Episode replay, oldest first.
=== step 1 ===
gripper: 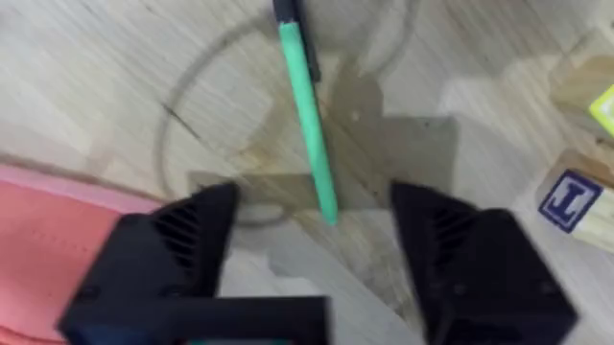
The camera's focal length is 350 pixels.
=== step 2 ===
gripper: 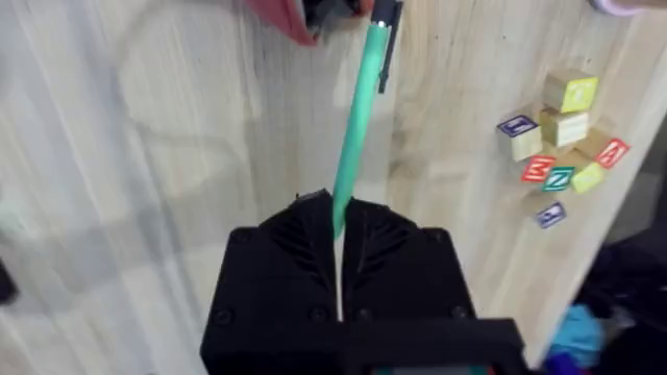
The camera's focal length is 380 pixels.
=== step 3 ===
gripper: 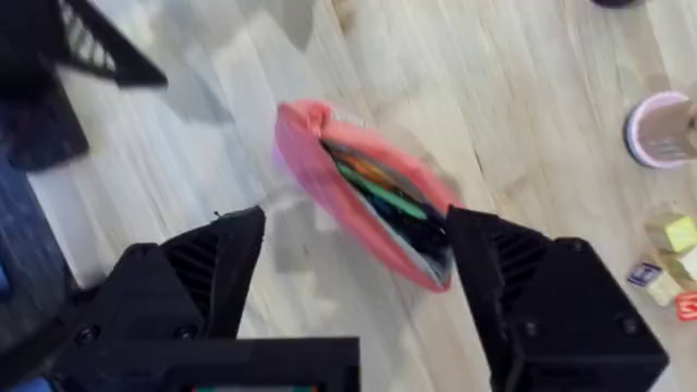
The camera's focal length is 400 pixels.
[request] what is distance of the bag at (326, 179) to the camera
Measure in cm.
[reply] Close to 35.3 cm.
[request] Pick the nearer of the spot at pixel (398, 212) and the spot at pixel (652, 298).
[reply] I'd say the spot at pixel (398, 212).
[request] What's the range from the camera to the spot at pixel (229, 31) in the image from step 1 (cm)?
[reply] Somewhere near 18.0 cm.
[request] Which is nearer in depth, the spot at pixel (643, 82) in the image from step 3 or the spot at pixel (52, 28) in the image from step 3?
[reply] That's the spot at pixel (52, 28) in the image from step 3.
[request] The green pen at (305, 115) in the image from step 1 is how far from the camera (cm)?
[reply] Approximately 18.6 cm.
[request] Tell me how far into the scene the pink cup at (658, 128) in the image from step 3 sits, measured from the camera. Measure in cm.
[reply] The depth is 40.0 cm.
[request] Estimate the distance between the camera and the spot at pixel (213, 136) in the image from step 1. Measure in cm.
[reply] About 20.0 cm from the camera.
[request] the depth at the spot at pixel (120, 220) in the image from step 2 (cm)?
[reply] Roughly 36.6 cm.
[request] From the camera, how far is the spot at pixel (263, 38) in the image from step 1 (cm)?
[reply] Approximately 18.1 cm.
